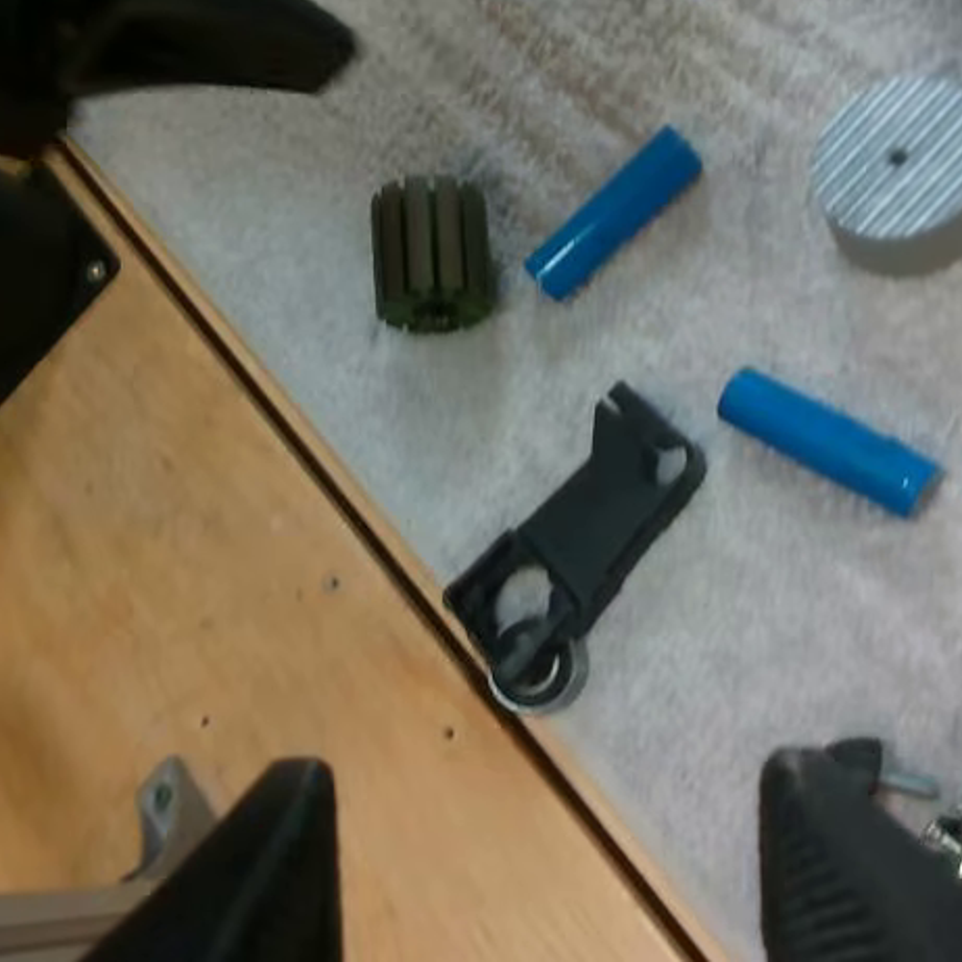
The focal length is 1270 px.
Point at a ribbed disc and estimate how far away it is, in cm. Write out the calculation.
Location: (906, 180)
Edge pixels: (870, 91), (950, 261)
Size in the image = sqrt((950 - 870)**2 + (261 - 91)**2) = 188 px
Physical size ~ 5.4 cm
Distance from the camera = focal length * physical size / size in the image = 1270 * 5.4 / 188 = 36.5 cm
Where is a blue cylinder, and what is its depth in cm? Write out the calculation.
Location: (823, 439)
Edge pixels: (725, 388), (925, 492)
Size in the image = sqrt((925 - 725)**2 + (492 - 388)**2) = 225 px
Physical size ~ 6.5 cm
Distance from the camera = focal length * physical size / size in the image = 1270 * 6.5 / 225 = 36.7 cm
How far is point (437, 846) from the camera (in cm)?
40.6
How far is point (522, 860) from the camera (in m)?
0.393
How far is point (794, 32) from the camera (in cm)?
41.7
